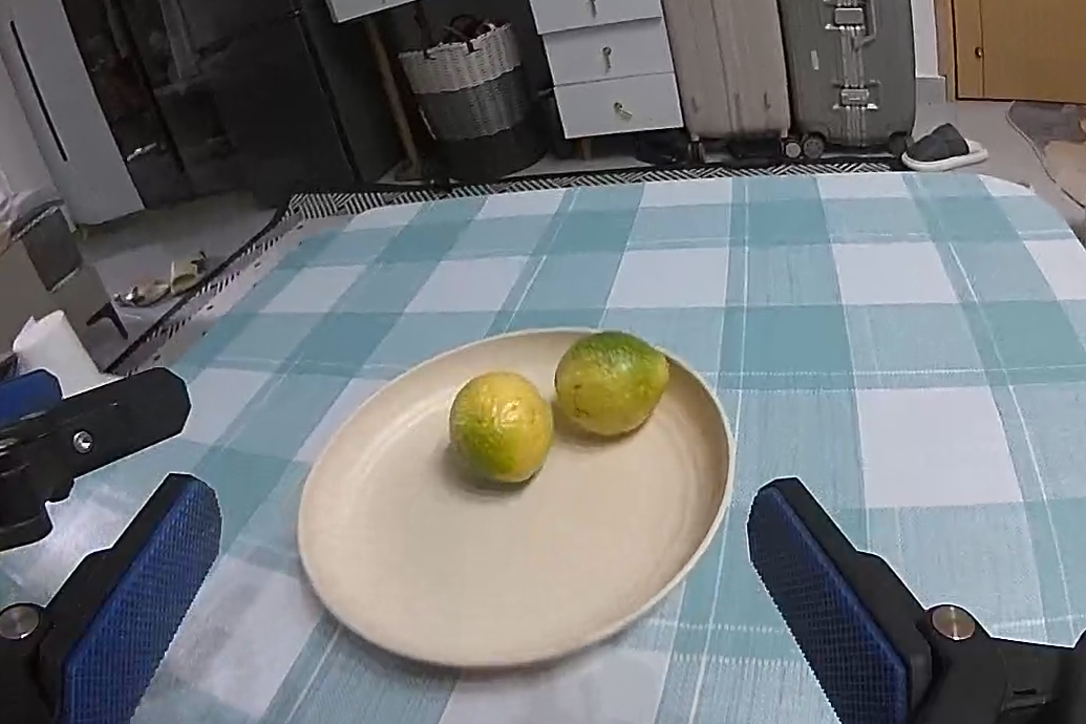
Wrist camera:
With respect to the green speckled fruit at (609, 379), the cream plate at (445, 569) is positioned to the left in the frame.
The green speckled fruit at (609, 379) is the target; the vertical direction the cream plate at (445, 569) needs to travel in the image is up.
